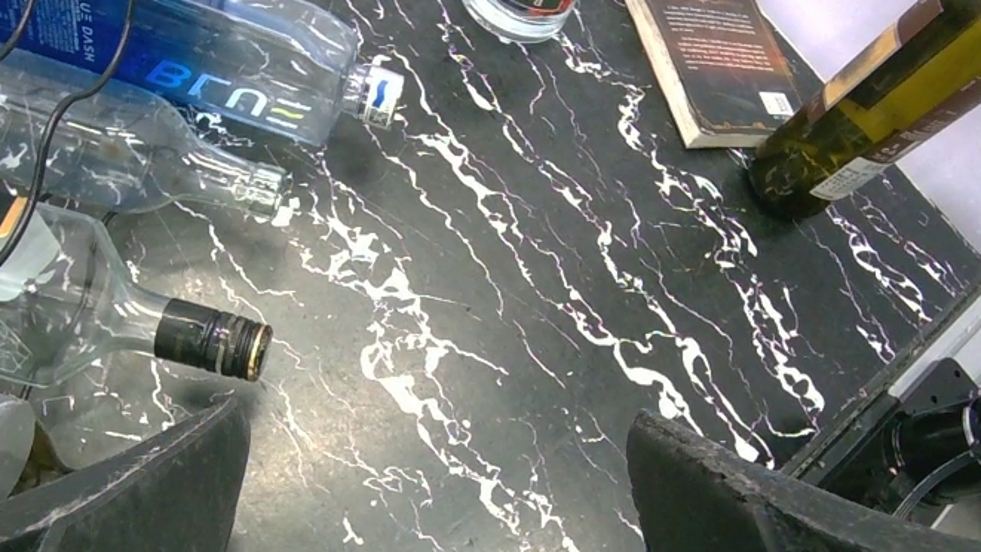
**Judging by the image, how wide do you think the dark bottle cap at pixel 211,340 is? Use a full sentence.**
The physical width of the dark bottle cap at pixel 211,340 comes out to 0.027 metres.

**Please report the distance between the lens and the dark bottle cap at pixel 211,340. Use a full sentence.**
In camera coordinates, the dark bottle cap at pixel 211,340 has a depth of 0.291 metres.

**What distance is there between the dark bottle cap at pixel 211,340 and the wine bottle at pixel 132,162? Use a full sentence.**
Measured in 3D, the distance from the dark bottle cap at pixel 211,340 to the wine bottle at pixel 132,162 is 0.113 metres.

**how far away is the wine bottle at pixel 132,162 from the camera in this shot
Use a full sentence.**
The wine bottle at pixel 132,162 appears at a camera distance of 0.328 metres.

